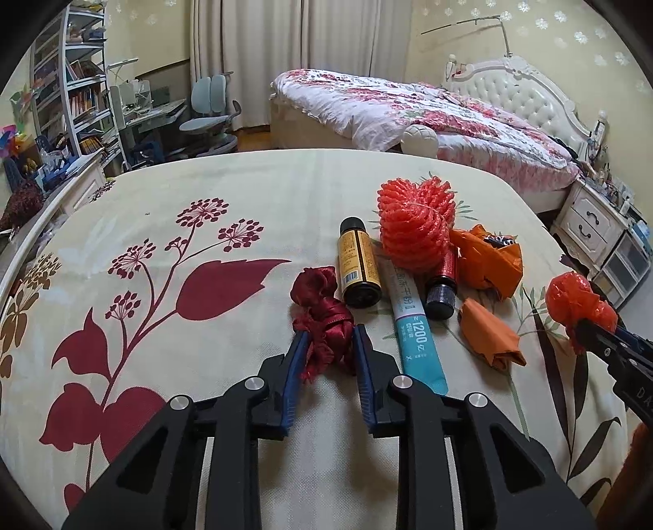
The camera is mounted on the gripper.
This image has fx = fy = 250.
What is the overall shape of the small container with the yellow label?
A cylinder
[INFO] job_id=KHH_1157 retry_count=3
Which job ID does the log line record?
KHH_1157
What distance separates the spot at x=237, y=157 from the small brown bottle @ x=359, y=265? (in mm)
287 millimetres
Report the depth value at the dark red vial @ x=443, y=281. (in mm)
148 millimetres
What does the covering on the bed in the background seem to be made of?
It seems to be made of fabric.
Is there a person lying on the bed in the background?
No, nobody is lying on the bed.
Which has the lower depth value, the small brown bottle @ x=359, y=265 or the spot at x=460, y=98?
the small brown bottle @ x=359, y=265
